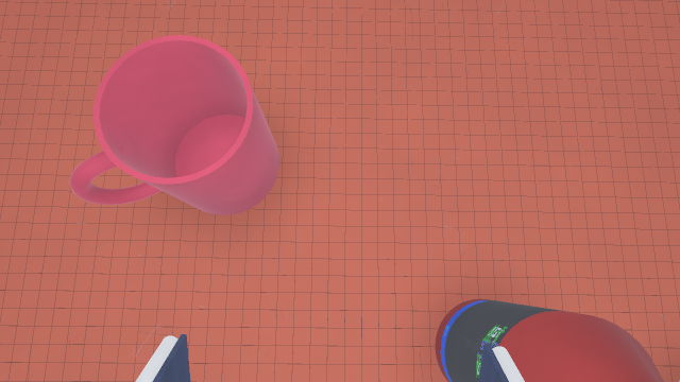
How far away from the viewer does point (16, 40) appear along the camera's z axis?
0.32 m

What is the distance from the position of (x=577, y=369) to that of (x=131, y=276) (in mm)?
267

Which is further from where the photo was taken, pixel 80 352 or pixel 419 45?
pixel 419 45

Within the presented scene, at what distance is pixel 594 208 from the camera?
30.4cm

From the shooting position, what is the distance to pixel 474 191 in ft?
1.00

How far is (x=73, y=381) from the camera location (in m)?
0.28

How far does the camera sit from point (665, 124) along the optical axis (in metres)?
0.32

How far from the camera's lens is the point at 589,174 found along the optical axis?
309mm

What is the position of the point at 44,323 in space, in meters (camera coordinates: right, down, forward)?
(-0.199, 0.089, 0.282)

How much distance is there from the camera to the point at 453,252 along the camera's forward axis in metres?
0.30

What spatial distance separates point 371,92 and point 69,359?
0.912ft

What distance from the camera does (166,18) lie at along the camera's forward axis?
1.077 feet

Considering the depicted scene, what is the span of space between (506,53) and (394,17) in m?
0.09

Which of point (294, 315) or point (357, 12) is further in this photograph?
point (357, 12)

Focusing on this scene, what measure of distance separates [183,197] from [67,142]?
139 millimetres

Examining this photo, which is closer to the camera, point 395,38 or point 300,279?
point 300,279

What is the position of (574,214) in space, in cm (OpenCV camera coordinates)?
(16.9, 1.7, 30.3)
